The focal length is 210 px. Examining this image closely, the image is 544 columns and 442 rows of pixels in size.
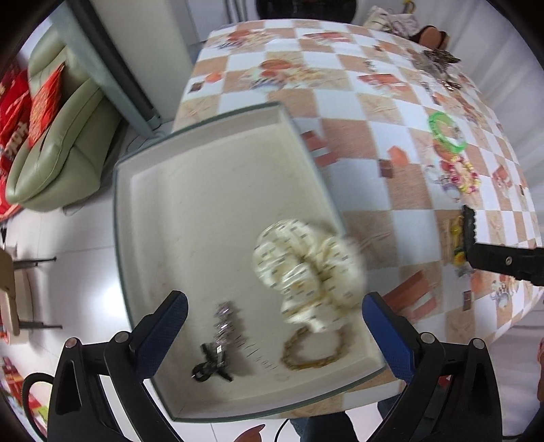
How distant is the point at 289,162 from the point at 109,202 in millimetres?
1078

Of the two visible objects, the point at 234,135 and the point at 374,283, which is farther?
the point at 234,135

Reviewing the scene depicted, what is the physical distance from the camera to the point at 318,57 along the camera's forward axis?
271mm

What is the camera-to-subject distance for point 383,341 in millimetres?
77

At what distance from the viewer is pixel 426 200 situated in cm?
20.7

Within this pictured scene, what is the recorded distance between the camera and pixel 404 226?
0.20 m

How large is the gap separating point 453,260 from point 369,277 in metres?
0.13

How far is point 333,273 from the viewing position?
15.3cm

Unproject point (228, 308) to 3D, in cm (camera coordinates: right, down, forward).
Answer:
(-4.2, 7.0, 18.1)

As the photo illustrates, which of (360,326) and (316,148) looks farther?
(316,148)

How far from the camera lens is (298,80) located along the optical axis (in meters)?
0.26

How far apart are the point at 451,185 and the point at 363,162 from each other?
14.6cm

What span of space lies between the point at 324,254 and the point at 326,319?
5.1cm

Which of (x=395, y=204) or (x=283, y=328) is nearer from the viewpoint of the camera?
(x=283, y=328)

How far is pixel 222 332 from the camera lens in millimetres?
171

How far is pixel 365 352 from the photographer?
0.17 m

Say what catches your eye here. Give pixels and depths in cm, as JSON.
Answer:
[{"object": "tray", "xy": [143, 177], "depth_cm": 22.0}]

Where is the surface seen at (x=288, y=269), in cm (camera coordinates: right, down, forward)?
(1.1, 3.0, 16.9)
